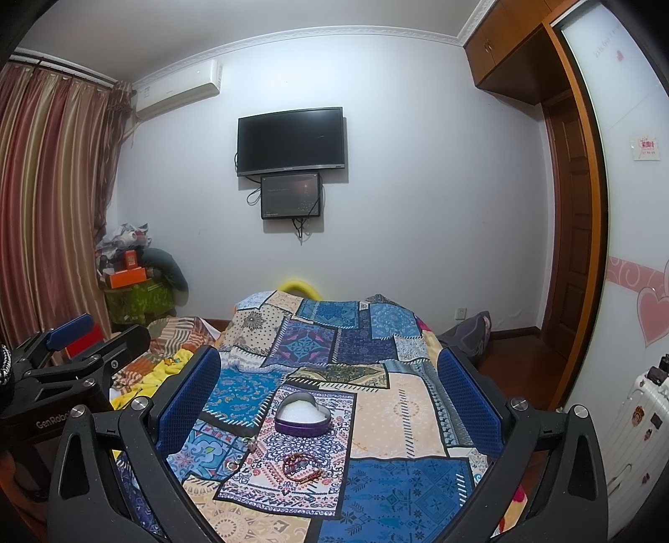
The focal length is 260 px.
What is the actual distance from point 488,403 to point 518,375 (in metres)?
1.83

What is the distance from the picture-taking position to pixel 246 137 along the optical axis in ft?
4.99

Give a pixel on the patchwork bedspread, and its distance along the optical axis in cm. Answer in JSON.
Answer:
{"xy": [400, 414], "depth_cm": 44.8}

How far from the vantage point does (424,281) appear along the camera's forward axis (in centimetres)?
172.0

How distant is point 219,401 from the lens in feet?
1.51

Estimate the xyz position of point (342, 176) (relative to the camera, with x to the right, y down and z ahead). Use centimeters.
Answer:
(10.4, -66.0, 161.1)

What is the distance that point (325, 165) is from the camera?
153.2 cm

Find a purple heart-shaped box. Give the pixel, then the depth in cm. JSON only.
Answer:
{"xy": [302, 415], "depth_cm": 42.5}

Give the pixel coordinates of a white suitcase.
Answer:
(634, 434)

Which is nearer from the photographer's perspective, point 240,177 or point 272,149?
point 272,149

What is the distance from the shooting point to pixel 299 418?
415 millimetres

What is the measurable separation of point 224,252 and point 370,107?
1.47 metres

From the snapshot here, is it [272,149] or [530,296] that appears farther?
[530,296]

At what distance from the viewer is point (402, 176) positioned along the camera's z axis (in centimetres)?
157.8

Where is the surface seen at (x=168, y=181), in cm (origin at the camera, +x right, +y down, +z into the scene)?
(-127.7, -77.0, 170.2)

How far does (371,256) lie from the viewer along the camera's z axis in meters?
1.71

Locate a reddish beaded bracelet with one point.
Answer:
[302, 468]

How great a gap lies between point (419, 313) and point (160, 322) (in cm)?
170.4

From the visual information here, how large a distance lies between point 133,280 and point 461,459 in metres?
1.90

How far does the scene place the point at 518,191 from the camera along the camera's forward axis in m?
1.50

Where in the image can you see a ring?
(233, 466)
